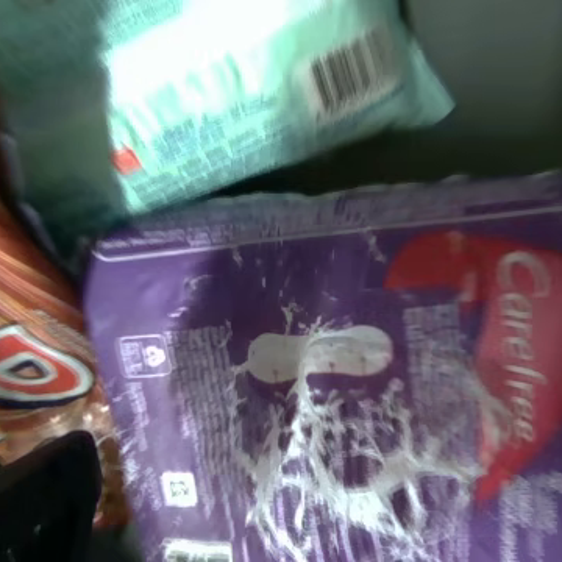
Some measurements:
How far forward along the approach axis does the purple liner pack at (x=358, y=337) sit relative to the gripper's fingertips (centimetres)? Approx. 2.5 centimetres.
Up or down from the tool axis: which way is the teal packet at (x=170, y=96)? The gripper should go up.
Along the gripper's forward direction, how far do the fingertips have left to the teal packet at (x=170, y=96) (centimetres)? 5.2 centimetres or so.
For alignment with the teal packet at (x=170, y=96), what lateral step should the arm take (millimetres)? About 37 millimetres to the left, I think.
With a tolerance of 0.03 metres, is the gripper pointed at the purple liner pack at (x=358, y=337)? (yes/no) Yes.
